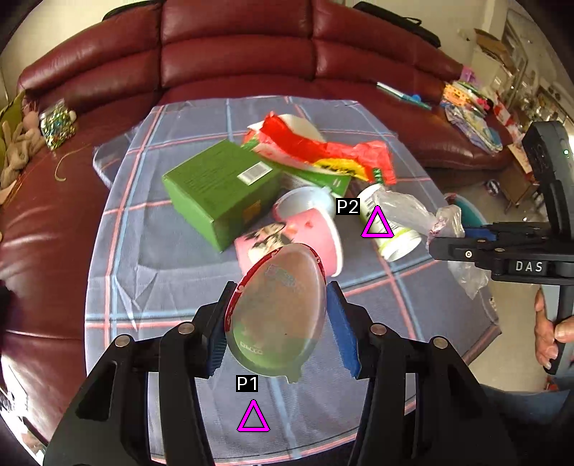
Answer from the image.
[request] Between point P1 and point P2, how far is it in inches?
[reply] About 9.7 inches
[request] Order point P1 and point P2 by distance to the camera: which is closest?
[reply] Point P1
